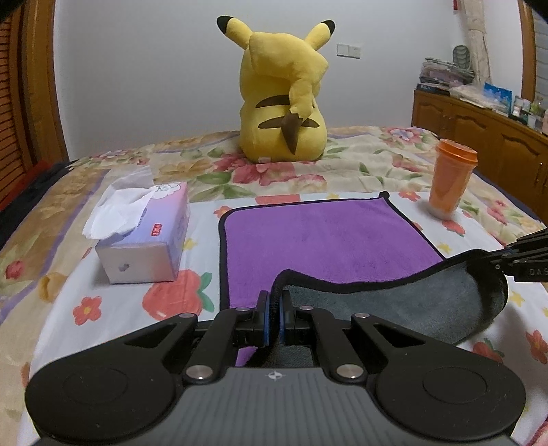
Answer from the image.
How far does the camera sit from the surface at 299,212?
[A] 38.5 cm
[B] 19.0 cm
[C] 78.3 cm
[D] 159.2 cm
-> A
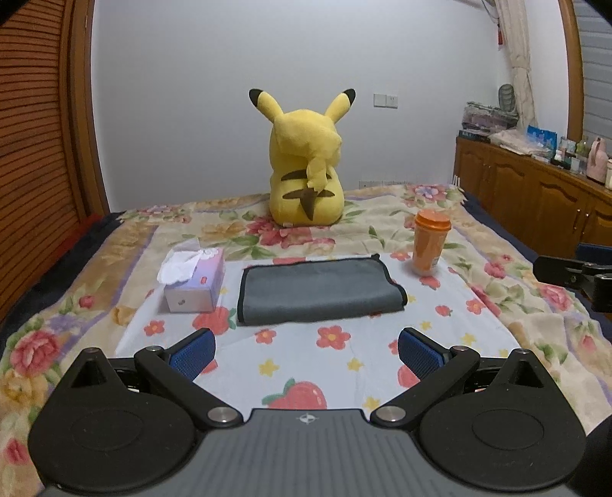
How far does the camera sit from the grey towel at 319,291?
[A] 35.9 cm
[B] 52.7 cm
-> B
